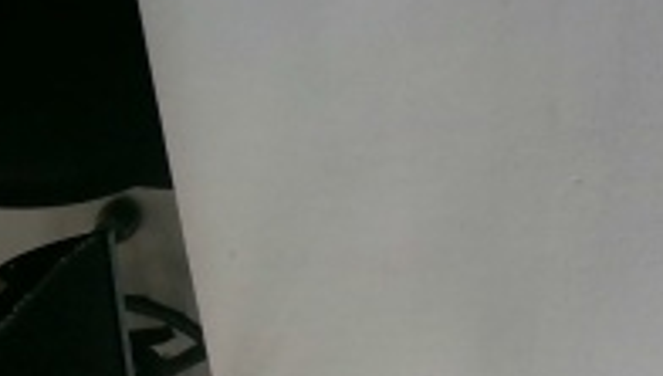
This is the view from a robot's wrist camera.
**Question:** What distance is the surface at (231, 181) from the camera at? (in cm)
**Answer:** Approx. 30.9 cm

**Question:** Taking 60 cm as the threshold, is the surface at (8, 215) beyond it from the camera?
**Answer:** Yes

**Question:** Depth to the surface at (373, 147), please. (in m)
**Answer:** Approx. 0.298 m

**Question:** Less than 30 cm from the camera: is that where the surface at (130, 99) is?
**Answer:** No

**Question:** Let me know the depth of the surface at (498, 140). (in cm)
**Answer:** Approx. 29.2 cm

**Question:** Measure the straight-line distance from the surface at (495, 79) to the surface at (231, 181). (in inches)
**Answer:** Approx. 4.5 in

